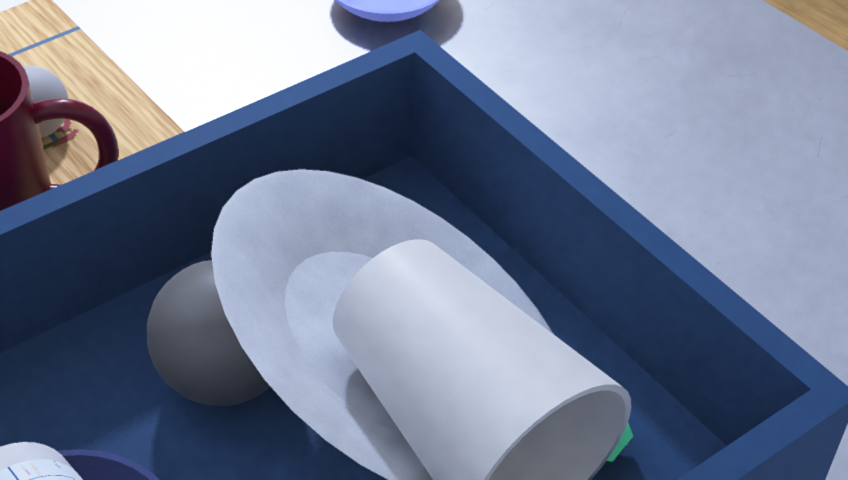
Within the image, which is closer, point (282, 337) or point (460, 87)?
point (282, 337)

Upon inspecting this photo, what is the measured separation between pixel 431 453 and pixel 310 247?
145 millimetres

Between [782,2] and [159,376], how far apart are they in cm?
157.4

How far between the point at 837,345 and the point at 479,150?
20.2cm

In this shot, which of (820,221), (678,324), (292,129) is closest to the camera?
(678,324)

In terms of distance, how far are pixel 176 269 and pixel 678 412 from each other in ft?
0.850

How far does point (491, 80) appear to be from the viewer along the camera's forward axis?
834 mm

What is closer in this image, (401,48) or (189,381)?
(189,381)

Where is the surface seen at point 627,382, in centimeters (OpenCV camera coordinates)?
(9.7, 6.8, 67.2)

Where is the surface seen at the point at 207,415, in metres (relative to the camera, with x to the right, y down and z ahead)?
(-0.100, 0.081, 0.651)

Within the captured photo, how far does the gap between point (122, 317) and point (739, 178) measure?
34.2 cm

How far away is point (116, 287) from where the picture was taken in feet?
2.285

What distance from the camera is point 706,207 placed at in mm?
763

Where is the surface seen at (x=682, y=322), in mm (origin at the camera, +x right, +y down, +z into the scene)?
(116, 37, 635)

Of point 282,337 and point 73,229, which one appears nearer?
point 282,337

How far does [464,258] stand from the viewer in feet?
2.292

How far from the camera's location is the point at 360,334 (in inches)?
22.37

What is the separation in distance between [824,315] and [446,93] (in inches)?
8.71

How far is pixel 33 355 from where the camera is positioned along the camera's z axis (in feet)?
2.209

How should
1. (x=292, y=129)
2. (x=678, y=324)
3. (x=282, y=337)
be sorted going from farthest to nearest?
1. (x=292, y=129)
2. (x=678, y=324)
3. (x=282, y=337)

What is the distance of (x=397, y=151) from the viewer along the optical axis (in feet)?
2.529

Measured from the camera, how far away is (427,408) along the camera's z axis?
0.536m

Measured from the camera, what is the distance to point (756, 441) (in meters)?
0.561
